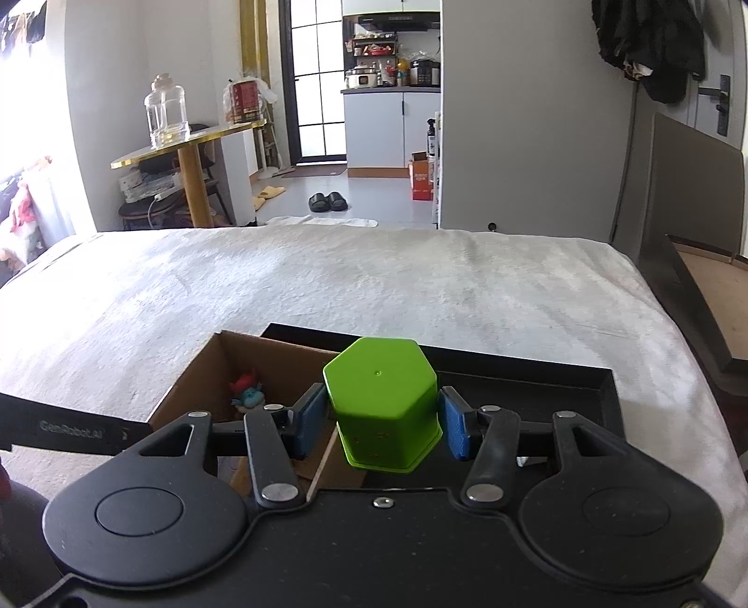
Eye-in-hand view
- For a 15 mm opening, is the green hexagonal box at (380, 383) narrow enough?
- no
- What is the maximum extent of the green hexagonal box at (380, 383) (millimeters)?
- about 57 mm
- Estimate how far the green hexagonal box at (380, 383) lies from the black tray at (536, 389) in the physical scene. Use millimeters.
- about 282 mm
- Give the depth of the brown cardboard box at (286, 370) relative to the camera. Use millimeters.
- about 291 mm
